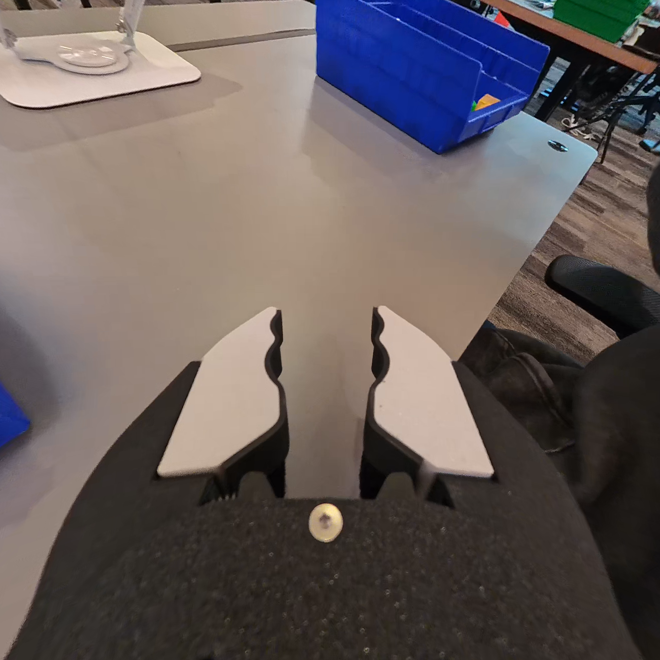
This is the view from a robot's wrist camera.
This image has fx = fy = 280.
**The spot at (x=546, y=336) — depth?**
About 121.9 centimeters

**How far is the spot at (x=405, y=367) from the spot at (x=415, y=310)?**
About 16.8 centimeters

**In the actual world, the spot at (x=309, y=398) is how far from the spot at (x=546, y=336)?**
About 141.0 centimeters

